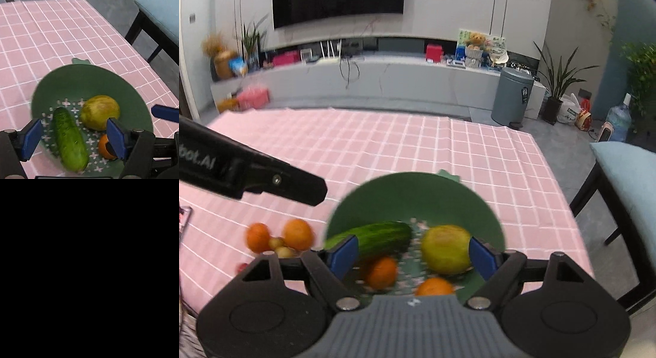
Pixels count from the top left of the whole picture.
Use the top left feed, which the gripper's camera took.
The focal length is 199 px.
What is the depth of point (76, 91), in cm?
34.7
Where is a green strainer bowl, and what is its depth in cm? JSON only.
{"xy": [94, 81], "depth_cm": 35.4}
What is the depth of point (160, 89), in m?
0.44
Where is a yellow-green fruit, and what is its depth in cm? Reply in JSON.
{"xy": [101, 111], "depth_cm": 29.5}
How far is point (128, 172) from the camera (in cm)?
6.4
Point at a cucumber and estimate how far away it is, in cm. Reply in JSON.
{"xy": [70, 144], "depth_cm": 24.0}
